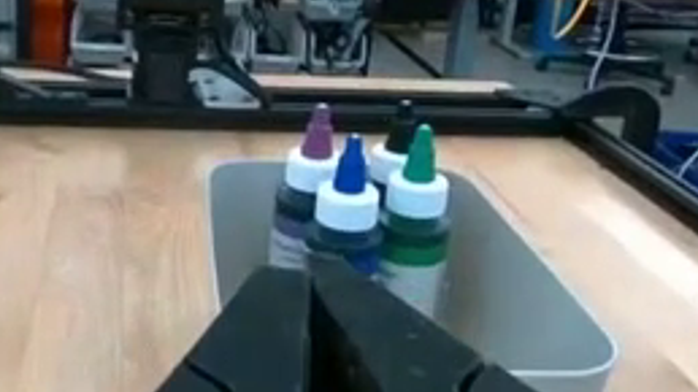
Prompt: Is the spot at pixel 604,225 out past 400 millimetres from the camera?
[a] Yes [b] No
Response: a

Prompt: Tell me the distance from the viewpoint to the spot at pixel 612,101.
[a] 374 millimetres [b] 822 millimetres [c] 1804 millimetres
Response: b

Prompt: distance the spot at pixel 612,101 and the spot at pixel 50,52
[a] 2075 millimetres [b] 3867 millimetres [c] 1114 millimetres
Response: a

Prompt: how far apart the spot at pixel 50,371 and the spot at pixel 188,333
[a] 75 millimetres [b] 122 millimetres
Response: a

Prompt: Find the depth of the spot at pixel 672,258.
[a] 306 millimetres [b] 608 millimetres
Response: b

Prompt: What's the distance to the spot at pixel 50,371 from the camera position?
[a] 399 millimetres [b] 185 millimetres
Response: a

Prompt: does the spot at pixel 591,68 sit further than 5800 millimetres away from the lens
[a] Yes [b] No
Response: b

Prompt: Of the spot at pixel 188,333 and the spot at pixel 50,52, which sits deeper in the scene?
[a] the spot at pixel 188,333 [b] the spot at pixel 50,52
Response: b

